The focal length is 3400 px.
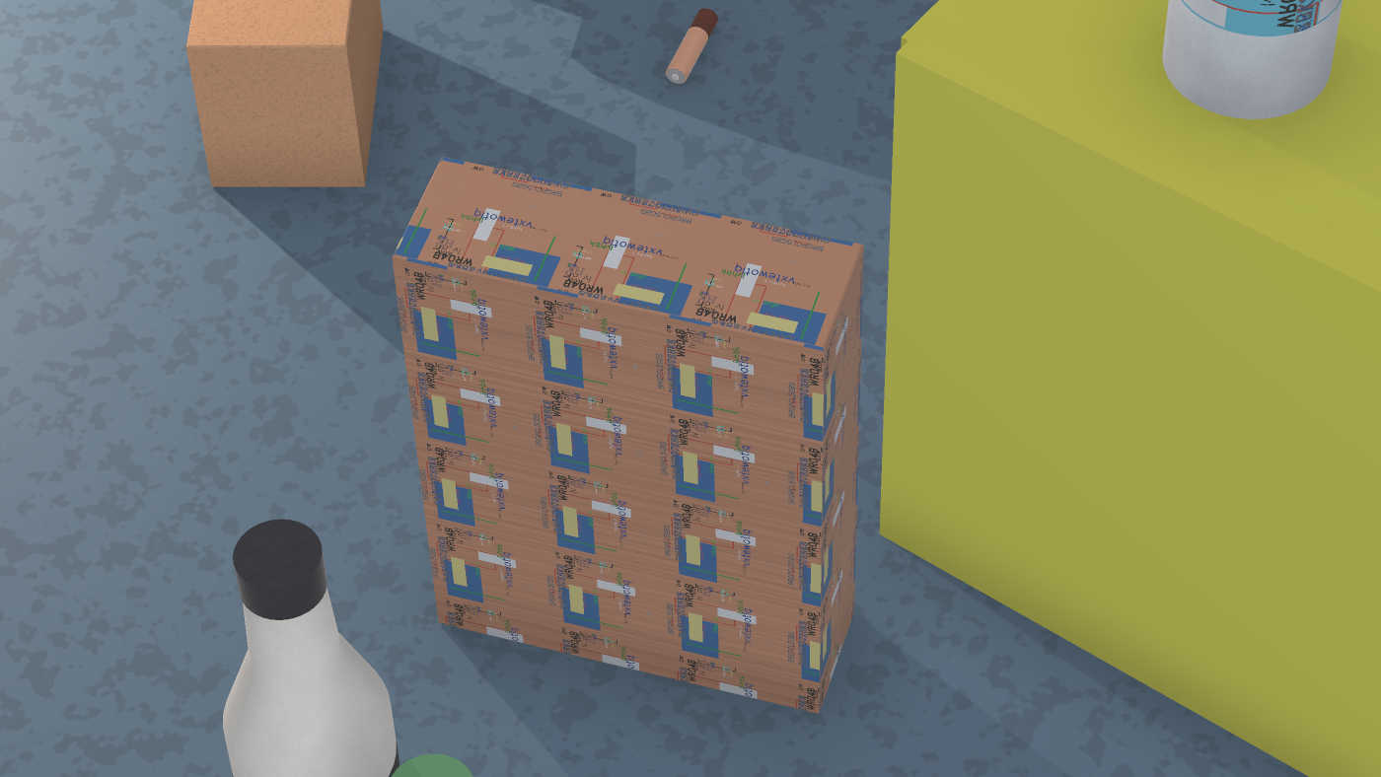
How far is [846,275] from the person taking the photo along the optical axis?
123.1cm

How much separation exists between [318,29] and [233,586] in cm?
26.0

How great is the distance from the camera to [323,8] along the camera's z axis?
1.52 m

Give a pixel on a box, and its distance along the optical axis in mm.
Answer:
[635,428], 1274 mm

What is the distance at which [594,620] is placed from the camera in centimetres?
137.5

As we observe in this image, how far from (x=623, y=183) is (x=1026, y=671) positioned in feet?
1.07

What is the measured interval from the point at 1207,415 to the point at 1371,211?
0.11m

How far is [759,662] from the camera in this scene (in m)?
1.36

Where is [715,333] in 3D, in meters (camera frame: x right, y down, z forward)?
(0.009, -0.020, 1.219)

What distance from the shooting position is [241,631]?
1.41m

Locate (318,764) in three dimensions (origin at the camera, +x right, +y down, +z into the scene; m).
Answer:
(-0.130, 0.132, 1.191)

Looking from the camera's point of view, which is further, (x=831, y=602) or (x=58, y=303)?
(x=58, y=303)

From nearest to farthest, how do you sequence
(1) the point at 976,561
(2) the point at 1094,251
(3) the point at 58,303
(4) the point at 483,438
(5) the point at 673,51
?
(2) the point at 1094,251 < (4) the point at 483,438 < (1) the point at 976,561 < (3) the point at 58,303 < (5) the point at 673,51

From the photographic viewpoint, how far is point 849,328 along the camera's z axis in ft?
4.10

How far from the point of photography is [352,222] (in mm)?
1562

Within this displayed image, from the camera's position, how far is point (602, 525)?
1325mm

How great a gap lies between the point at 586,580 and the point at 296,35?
311 millimetres

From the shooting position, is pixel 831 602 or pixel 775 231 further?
pixel 831 602
